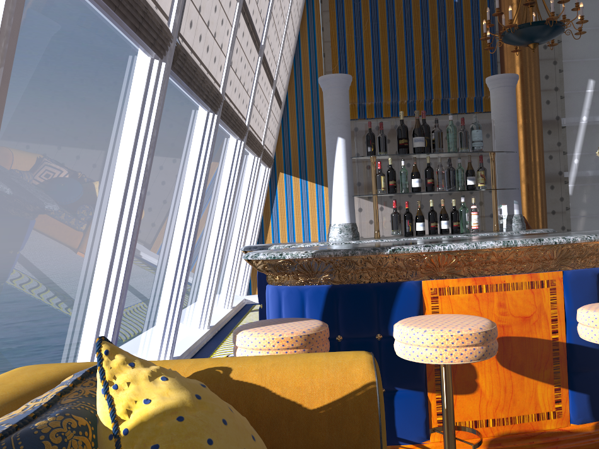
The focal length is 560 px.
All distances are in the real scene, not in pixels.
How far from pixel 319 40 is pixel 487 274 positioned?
7.41 m

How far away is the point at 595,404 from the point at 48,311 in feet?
70.7

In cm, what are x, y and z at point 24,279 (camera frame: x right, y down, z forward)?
(-1000, 198, 2064)

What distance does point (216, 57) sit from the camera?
4.39 meters

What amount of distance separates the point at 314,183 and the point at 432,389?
6.82m

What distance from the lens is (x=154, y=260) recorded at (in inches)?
923

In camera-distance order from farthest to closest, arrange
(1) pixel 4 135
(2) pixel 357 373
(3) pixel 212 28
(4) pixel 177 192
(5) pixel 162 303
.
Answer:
(4) pixel 177 192
(1) pixel 4 135
(5) pixel 162 303
(3) pixel 212 28
(2) pixel 357 373

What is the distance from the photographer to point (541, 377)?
8.54 feet

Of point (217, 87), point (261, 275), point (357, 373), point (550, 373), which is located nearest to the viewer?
point (357, 373)

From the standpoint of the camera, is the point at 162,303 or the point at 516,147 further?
the point at 162,303

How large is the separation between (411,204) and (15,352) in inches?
810

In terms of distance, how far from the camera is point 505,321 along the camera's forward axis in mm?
2573

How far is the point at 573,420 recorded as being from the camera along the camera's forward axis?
8.61 ft

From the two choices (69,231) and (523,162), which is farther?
(69,231)

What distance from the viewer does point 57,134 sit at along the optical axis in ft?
71.1

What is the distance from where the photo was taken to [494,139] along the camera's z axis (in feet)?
13.2

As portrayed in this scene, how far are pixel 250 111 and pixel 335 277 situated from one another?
4015 mm

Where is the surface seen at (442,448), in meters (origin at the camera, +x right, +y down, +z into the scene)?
(0.65, 1.03, 2.53)

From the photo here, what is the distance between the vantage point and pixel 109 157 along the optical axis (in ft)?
74.5

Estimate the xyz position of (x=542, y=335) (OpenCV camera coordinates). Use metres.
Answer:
(1.15, 0.52, 2.60)

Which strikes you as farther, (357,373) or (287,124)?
(287,124)

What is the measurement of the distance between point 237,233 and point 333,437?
21.4ft

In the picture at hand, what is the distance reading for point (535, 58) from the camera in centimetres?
732
